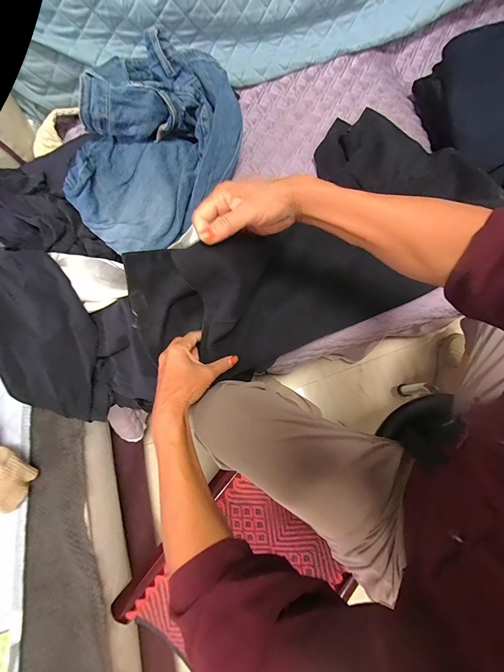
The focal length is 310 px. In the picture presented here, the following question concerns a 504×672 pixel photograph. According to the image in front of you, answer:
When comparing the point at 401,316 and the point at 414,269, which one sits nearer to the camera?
the point at 414,269

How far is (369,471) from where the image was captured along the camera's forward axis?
438 mm

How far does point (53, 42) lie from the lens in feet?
1.68

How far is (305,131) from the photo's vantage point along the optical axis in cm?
63.7

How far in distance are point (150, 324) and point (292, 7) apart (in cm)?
67.6

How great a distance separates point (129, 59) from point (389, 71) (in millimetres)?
549

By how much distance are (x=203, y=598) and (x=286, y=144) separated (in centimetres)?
71.8

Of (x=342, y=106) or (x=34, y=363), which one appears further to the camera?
(x=342, y=106)

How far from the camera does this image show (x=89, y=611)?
17.63 inches

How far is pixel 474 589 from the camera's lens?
0.20m

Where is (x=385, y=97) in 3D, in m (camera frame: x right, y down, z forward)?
(0.282, -0.504, 0.644)

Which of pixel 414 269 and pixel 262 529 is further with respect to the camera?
pixel 262 529

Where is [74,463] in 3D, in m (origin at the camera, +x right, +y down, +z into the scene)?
(-0.290, 0.208, 0.498)

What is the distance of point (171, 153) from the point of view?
49.9 centimetres

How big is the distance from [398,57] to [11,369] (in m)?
1.00

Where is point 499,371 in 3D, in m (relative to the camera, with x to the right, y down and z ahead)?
(0.416, 0.060, 0.514)

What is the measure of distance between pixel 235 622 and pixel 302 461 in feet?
0.65

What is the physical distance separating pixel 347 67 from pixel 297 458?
2.618 ft

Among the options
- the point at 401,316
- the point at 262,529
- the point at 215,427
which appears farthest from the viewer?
the point at 401,316

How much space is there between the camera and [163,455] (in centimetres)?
34.4

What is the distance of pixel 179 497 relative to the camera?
322 millimetres

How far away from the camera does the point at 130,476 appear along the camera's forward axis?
667 mm

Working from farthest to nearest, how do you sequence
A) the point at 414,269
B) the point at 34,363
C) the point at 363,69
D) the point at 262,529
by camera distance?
the point at 363,69
the point at 262,529
the point at 34,363
the point at 414,269
